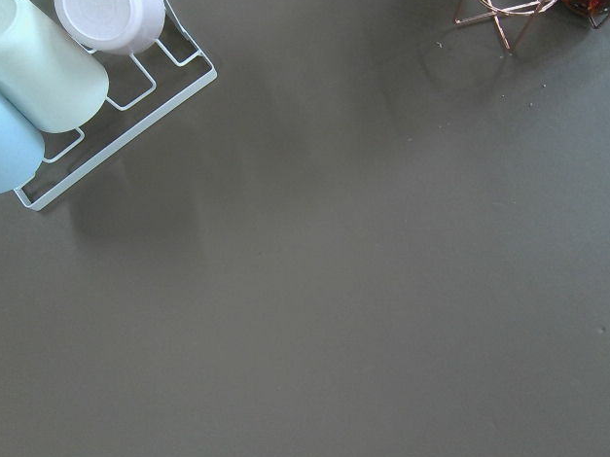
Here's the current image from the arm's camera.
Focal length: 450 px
Say the depth of the point at (207, 64). Use inches.
=> 18.3 inches.
What's the distance between the point at (335, 399) and the point at (207, 64), in inches?
=> 13.7 inches.
What depth does the camera see the point at (380, 193) at, in inches?
=> 16.8 inches.
